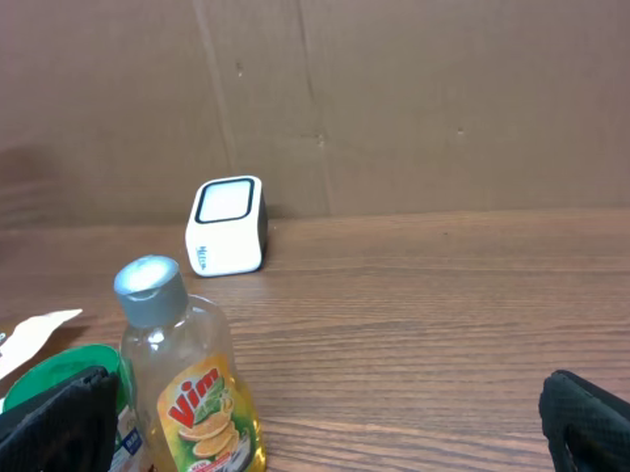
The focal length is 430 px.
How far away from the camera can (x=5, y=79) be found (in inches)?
27.67

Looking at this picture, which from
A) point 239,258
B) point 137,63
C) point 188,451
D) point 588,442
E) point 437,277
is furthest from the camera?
point 137,63

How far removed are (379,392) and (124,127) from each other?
0.578 meters

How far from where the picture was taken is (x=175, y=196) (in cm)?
71.7

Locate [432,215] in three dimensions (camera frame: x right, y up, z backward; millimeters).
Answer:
(171, 30, -609)

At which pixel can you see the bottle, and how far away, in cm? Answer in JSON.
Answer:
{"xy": [192, 380], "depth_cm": 22.9}

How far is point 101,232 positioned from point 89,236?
19 mm

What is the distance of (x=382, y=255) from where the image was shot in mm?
526

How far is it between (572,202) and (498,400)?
0.375 metres

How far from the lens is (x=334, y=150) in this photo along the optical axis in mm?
610

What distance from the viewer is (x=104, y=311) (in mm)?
502

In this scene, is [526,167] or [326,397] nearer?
[326,397]

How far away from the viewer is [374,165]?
0.606 metres

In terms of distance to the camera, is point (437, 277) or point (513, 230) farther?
point (513, 230)

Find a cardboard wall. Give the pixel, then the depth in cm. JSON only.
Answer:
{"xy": [449, 91], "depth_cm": 53.6}

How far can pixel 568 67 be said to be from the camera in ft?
1.606

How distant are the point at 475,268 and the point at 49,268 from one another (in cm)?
59.2

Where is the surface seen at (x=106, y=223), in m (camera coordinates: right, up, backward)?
(-0.370, 0.022, -0.779)

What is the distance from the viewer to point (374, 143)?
59.1 cm
